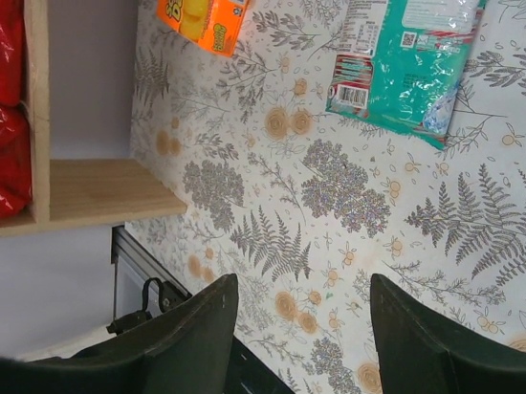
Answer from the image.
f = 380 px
> Would pulling the teal bag at x=403, y=50 to the right bring it closer to the centre of the photo?
No.
> Relative to the red bag at x=15, y=169, is steering to the right a move toward or away from it?
Away from.
> Suppose a robot must pull the red bag at x=15, y=169, not push it, so it ends up further off-centre in the image. Which side of the red bag at x=15, y=169 should the gripper hold, right or left?
Left.
